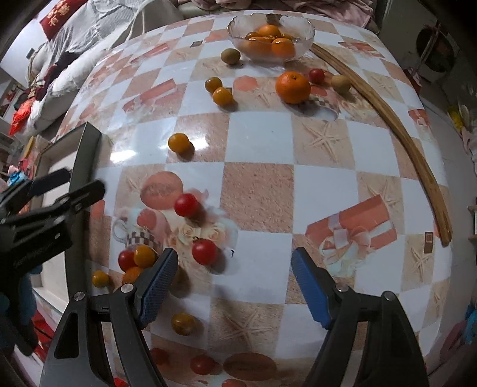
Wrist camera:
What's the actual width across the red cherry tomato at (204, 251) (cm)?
~2 cm
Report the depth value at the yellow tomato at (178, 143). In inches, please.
~7 in
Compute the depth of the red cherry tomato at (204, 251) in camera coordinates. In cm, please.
~14 cm
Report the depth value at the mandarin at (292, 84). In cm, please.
~15 cm
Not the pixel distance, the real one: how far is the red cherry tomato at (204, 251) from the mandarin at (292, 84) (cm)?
~18 cm
